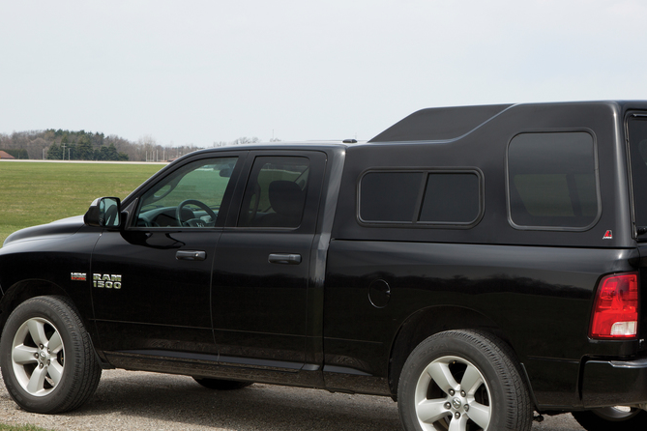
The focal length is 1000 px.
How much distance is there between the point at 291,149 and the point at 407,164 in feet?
3.17

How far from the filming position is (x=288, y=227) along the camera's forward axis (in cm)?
666

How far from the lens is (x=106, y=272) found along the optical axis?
7.34m

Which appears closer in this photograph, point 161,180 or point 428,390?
point 428,390

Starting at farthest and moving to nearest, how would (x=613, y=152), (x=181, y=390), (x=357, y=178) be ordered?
(x=181, y=390) → (x=357, y=178) → (x=613, y=152)

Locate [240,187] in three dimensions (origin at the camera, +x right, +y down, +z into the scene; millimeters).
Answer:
(-575, -191, 6965)

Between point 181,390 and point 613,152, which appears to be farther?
point 181,390

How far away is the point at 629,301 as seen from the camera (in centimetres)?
520

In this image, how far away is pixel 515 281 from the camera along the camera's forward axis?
5557 millimetres

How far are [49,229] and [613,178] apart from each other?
444cm

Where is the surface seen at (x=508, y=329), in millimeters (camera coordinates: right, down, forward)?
(1047, 644, 5612)

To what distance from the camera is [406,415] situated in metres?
5.96

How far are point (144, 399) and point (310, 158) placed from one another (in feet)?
9.18

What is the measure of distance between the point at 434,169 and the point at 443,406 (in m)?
1.43

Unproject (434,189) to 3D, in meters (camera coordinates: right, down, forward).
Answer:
(0.68, -0.16, 6.09)

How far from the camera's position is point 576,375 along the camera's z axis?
5358 millimetres

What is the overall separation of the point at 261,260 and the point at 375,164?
3.27ft

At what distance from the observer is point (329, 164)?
6615mm

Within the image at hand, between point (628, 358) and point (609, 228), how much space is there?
70 cm

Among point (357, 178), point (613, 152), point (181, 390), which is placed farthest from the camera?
point (181, 390)

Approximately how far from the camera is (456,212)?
19.5 ft

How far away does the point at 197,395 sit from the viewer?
8.49m
